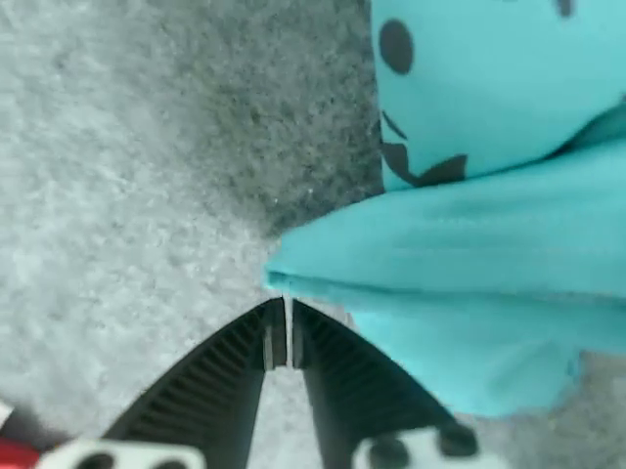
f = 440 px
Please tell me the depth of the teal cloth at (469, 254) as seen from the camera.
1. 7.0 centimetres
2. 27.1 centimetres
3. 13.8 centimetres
3. 13.8 centimetres

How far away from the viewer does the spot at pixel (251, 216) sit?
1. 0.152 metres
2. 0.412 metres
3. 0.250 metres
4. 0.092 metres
1. 0.152 metres

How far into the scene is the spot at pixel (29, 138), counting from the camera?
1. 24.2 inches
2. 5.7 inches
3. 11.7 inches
2. 5.7 inches

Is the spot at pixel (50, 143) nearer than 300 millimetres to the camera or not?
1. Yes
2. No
1. Yes

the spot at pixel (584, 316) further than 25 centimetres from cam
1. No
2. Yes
1. No

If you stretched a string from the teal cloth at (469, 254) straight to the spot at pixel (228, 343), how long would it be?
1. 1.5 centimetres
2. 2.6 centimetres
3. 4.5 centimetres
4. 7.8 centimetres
4. 7.8 centimetres

